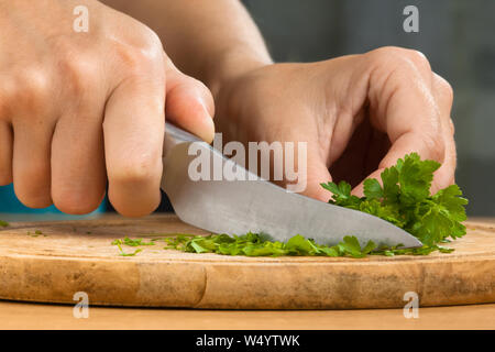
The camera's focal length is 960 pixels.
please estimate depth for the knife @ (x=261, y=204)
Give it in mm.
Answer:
Approx. 503 mm.
